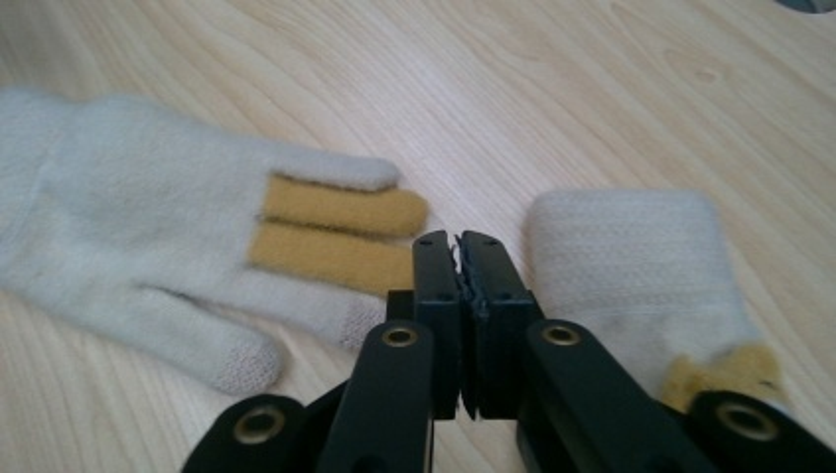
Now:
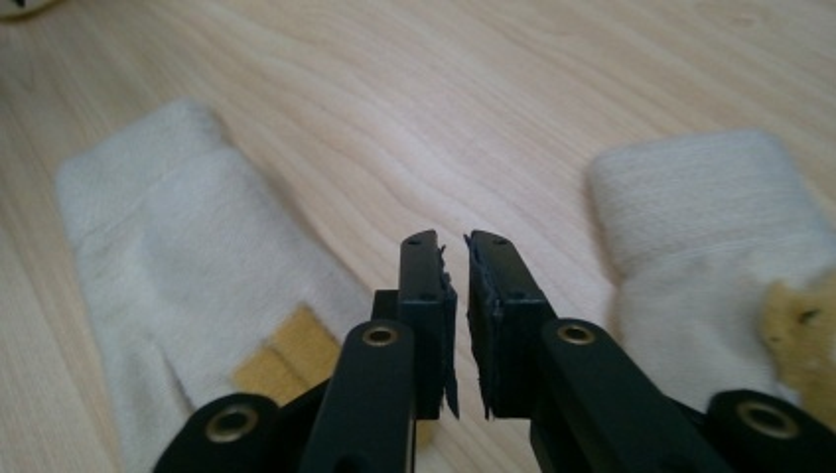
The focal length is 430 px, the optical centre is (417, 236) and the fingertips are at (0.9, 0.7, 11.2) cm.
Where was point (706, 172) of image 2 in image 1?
[639, 231]
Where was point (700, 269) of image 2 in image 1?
[617, 329]
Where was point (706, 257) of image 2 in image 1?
[625, 317]
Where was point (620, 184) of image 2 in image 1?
[556, 230]
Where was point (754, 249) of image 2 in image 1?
[669, 315]
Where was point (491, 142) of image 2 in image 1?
[440, 164]
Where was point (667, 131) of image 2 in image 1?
[614, 176]
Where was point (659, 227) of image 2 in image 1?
[585, 281]
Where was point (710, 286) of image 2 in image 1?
[623, 348]
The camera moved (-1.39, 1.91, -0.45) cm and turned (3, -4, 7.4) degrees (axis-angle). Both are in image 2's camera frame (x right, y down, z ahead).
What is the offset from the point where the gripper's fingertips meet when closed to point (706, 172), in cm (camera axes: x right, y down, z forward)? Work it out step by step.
In image 1: (639, 231)
Lens distortion: small
Without the rotation = (639, 231) rotated by (-3, 4, -7.4) degrees = (677, 222)
Disparity in y = 222 - 172 = 50 px
Pixels from centre = 222 - 236 = -14 px
Depth = (focal length × move down - pixels from centre × move ahead) / disparity = (430 × 1.91 - (-14) × (-0.45)) / 50 = (821.3 - 6.3) / 50 = 815 / 50 = 16.3 cm
Right of the camera = (x - centre x) × depth / focal length = (706 - 417) × 16.3 / 430 = 11.0 cm
Down from the camera = (y - centre y) × depth / focal length = (172 - 236) × 16.3 / 430 = -2.4 cm
From the fingertips = (right, down, depth) - fingertips = (11.0, -2.4, 16.3) - (0.9, 0.7, 11.2) = (10.1, -3.1, 5.1) cm
Between the fingers? no
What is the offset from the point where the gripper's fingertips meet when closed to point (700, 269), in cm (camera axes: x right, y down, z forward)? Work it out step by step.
In image 1: (617, 329)
Lens distortion: small
Without the rotation = (617, 329) rotated by (-3, 4, -7.4) degrees = (670, 327)
Disparity in y = 327 - 269 = 58 px
Pixels from centre = 327 - 236 = 91 px
Depth = (focal length × move down - pixels from centre × move ahead) / disparity = (430 × 1.91 - 91 × (-0.45)) / 58 = (821.3 - (-40.95)) / 58 = 862.25 / 58 = 14.9 cm
Right of the camera = (x - centre x) × depth / focal length = (700 - 417) × 14.9 / 430 = 9.8 cm
Down from the camera = (y - centre y) × depth / focal length = (269 - 236) × 14.9 / 430 = 1.1 cm
From the fingertips = (right, down, depth) - fingertips = (9.8, 1.1, 14.9) - (0.9, 0.7, 11.2) = (8.9, 0.4, 3.7) cm
Between the fingers? no
